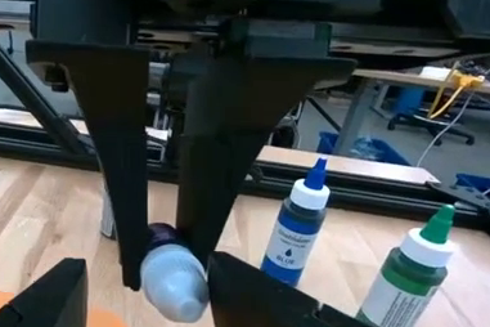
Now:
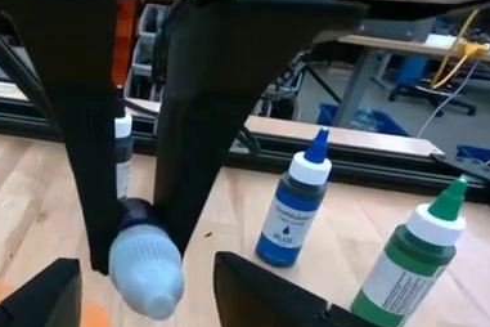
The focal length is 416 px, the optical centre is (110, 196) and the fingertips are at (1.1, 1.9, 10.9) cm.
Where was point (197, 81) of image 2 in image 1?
[216, 120]
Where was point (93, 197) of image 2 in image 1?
[126, 221]
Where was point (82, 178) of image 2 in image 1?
[118, 203]
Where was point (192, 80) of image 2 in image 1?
[211, 119]
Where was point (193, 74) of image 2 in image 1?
[212, 113]
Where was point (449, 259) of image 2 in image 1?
[441, 280]
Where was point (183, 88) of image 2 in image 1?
[203, 125]
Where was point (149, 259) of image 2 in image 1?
[179, 272]
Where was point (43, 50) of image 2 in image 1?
[89, 95]
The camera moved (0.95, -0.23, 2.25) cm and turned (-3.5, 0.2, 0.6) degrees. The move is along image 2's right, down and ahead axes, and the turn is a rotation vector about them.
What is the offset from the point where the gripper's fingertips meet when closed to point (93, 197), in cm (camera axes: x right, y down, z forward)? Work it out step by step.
Same point in image 1: (126, 221)
Lens distortion: small
Without the rotation = (126, 221) rotated by (3.5, -0.2, -0.6) degrees = (125, 195)
Parallax in x = 125 − 93 = 32 px
Pixels from centre = 125 − 110 = 15 px
Depth = (focal length × move right − pixels from centre × move ahead) / parallax = (416 × 0.95 − 15 × 2.25) / 32 = (395.2 − 33.75) / 32 = 361.45 / 32 = 11.3 cm
Right of the camera = (x − centre x) × depth / focal length = (93 − 110) × 11.3 / 416 = -0.5 cm
Down from the camera = (y − centre y) × depth / focal length = (197 − 196) × 11.3 / 416 = 0.0 cm
From the fingertips = (right, down, depth) − fingertips = (-0.5, 0.0, 11.3) − (1.1, 1.9, 10.9) = (-1.6, -1.9, 0.4) cm
Would the fingertips close on that exact spot? maybe
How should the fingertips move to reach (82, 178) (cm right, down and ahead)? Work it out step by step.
Same point in image 1: (118, 203)
Lens distortion: small
Without the rotation = (118, 203) rotated by (3.5, -0.2, -0.6) degrees = (116, 177)
Parallax in x = 116 − 82 = 34 px
Pixels from centre = 116 − 110 = 6 px
Depth = (focal length × move right − pixels from centre × move ahead) / parallax = (416 × 0.95 − 6 × 2.25) / 34 = (395.2 − 13.5) / 34 = 381.7 / 34 = 11.2 cm
Right of the camera = (x − centre x) × depth / focal length = (82 − 110) × 11.2 / 416 = -0.8 cm
Down from the camera = (y − centre y) × depth / focal length = (178 − 196) × 11.2 / 416 = -0.5 cm
From the fingertips = (right, down, depth) − fingertips = (-0.8, -0.5, 11.2) − (1.1, 1.9, 10.9) = (-1.9, -2.4, 0.3) cm
Would the fingertips close on that exact spot? no
